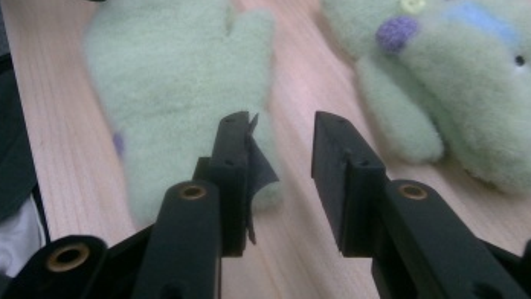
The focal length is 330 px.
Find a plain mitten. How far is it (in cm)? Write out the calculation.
Location: (173, 63)
Opposite edges: (104, 113), (272, 63)
Span in the image = sqrt((272 - 104)^2 + (113 - 63)^2) = 175 px
Actual span ≈ 7.5 cm
Distance from the camera = focal length * actual span / span in the image = 330 * 7.5 / 175 = 14.1 cm
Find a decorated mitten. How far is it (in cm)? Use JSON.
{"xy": [478, 63], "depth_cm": 11.3}
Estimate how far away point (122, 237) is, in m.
0.127
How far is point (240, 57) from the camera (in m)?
0.139
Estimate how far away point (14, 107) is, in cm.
28.1
